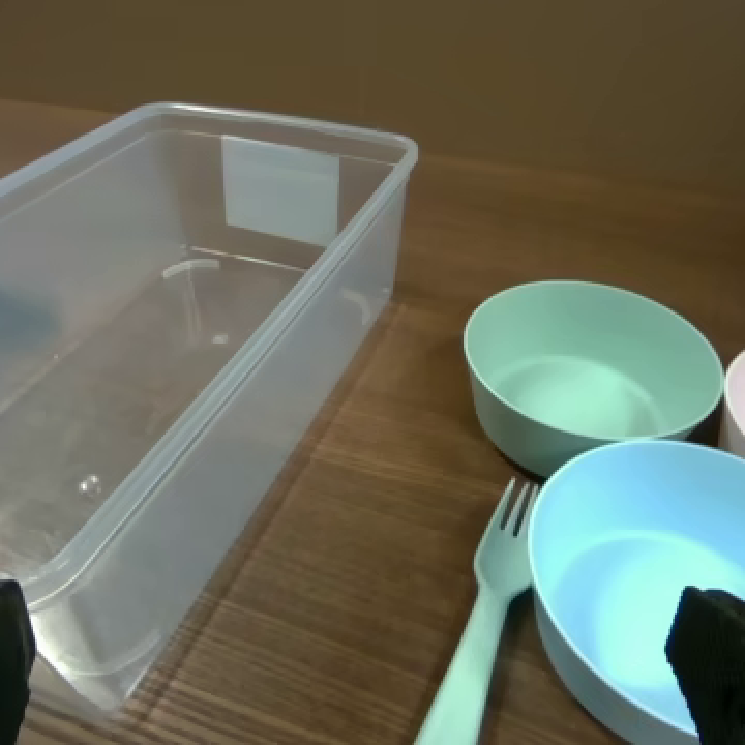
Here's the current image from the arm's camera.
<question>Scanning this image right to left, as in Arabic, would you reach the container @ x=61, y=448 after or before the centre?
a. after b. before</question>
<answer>a. after</answer>
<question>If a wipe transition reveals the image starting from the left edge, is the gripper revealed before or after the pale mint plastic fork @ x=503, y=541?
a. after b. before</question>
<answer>b. before</answer>
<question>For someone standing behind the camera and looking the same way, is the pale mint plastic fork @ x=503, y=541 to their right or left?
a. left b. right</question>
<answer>b. right</answer>
